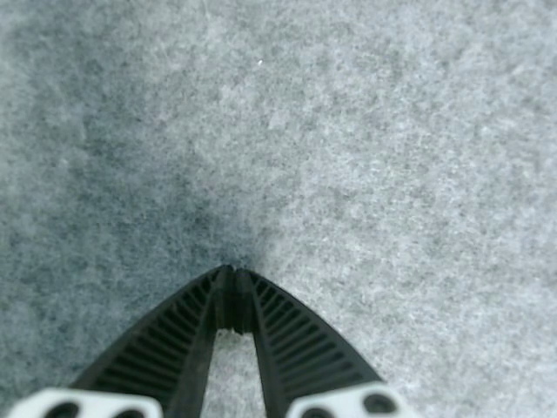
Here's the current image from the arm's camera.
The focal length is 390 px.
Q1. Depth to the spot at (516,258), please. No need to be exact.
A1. 13 centimetres

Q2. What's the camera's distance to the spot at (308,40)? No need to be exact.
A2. 13 centimetres

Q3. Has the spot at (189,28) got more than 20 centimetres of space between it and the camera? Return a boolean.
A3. false

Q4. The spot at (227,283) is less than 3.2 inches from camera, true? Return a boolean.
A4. false

